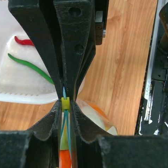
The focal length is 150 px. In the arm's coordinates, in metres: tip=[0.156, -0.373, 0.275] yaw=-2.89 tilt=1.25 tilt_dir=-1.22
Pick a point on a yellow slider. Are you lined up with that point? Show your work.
Yellow slider: pixel (65, 102)
Where the gripper would land if lowered vertically: (94, 125)
Gap right in the image: about 0.002 m
Gap up in the image: about -0.001 m
Image right, in the arm's axes = (cos(yaw), sin(yaw)) = (cos(-2.89), sin(-2.89)) = (-0.969, -0.249)
Image up, in the arm's axes = (-sin(yaw), cos(yaw)) = (0.249, -0.969)
Move = gap right * image right + gap up * image up = 0.002 * (-0.969, -0.249) + (-0.001) * (0.249, -0.969) = (-0.002, 0.000) m
Goal = tip + move = (0.156, -0.373) + (-0.002, 0.000) = (0.154, -0.373) m
Distance to move = sqrt((-0.002)^2 + 0.000^2) = 0.002 m
Lined up (within 0.02 m)? 0.002 < 0.02, so yes
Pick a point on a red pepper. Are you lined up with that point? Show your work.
Red pepper: pixel (23, 42)
Where the gripper would land if lowered vertically: (94, 125)
Gap right in the image: about -0.219 m
Gap up in the image: about 0.269 m
Image right, in the arm's axes = (cos(yaw), sin(yaw)) = (cos(-2.89), sin(-2.89)) = (-0.969, -0.249)
Image up, in the arm's axes = (-sin(yaw), cos(yaw)) = (0.249, -0.969)
Move = gap right * image right + gap up * image up = -0.219 * (-0.969, -0.249) + 0.269 * (0.249, -0.969) = (0.279, -0.206) m
Goal = tip + move = (0.156, -0.373) + (0.279, -0.206) = (0.435, -0.579) m
Distance to move = sqrt(0.279^2 + (-0.206)^2) = 0.347 m
Lined up (within 0.02 m)? 0.347 >= 0.02, so no
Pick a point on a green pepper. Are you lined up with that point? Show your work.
Green pepper: pixel (29, 65)
Where the gripper would land if lowered vertically: (94, 125)
Gap right in the image: about -0.189 m
Gap up in the image: about 0.181 m
Image right, in the arm's axes = (cos(yaw), sin(yaw)) = (cos(-2.89), sin(-2.89)) = (-0.969, -0.249)
Image up, in the arm's axes = (-sin(yaw), cos(yaw)) = (0.249, -0.969)
Move = gap right * image right + gap up * image up = -0.189 * (-0.969, -0.249) + 0.181 * (0.249, -0.969) = (0.228, -0.128) m
Goal = tip + move = (0.156, -0.373) + (0.228, -0.128) = (0.384, -0.501) m
Distance to move = sqrt(0.228^2 + (-0.128)^2) = 0.261 m
Lined up (within 0.02 m)? 0.261 >= 0.02, so no
